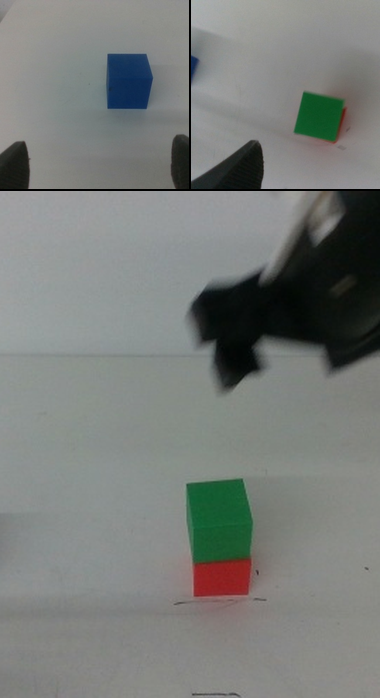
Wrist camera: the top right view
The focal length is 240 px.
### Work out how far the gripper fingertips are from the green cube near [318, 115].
0.139 m.

